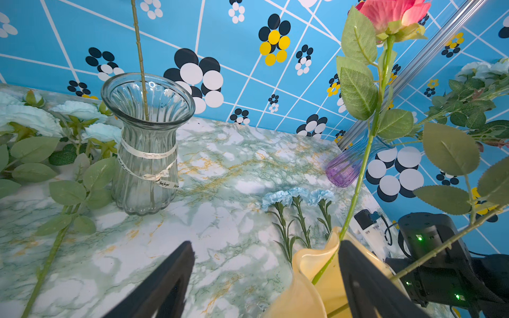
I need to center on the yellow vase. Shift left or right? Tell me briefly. Should be right.
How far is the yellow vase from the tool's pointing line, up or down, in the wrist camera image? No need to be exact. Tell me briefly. Target offset 8 cm down.
